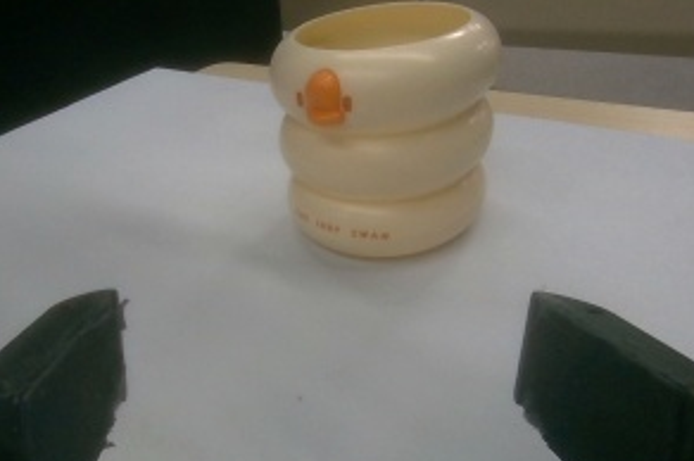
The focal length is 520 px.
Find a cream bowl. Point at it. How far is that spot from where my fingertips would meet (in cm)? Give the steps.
Where the fingertips would meet: pixel (313, 312), depth ≈ 11.2 cm
Cream bowl: pixel (383, 67), depth ≈ 20.6 cm
Forward = object depth - fingertip depth = 20.6 - 11.2 = 9.4 cm
Right of the fingertips ≈ 3.6 cm
Down from the fingertips ≈ -9.2 cm
Distance = √(forward² + right² + down²) = √(9.4² + 3.6² + (-9.2)²) = 13.6 cm
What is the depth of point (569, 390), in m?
0.084
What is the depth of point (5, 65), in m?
0.735
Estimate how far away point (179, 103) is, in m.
0.502
